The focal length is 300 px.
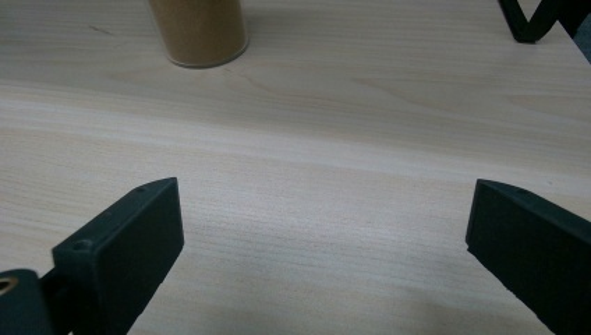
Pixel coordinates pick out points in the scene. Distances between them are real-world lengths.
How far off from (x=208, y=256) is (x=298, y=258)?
5.2 centimetres

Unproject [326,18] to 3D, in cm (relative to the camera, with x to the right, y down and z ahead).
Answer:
(3.7, -17.5, 35.6)

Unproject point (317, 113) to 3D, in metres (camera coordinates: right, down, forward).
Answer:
(0.018, -0.044, 0.250)

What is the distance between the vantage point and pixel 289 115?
25.0 centimetres

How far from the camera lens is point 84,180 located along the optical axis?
21.3cm

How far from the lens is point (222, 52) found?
292mm

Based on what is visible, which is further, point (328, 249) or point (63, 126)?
point (63, 126)

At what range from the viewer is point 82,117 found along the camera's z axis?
255 mm

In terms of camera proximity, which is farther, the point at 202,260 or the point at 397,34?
the point at 397,34

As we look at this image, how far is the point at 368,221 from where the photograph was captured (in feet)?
0.610

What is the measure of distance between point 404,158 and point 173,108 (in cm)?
19.3

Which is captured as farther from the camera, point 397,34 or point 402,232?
point 397,34

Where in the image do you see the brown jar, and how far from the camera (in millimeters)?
(198, 32), 270 millimeters

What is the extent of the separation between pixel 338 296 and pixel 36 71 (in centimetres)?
35.7

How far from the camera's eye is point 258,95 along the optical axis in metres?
0.268

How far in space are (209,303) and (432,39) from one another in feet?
1.061

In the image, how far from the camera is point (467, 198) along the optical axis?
0.638 ft

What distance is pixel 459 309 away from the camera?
15.2 centimetres
